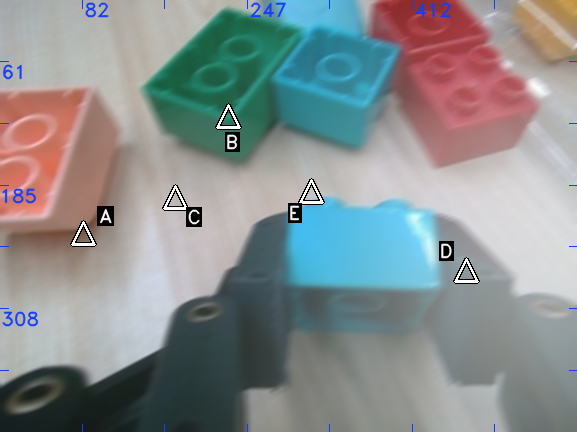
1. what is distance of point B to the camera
4.5 in
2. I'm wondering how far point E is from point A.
2.8 in
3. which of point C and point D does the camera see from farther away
Point C
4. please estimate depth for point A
4.9 in
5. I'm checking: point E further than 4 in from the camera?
Yes
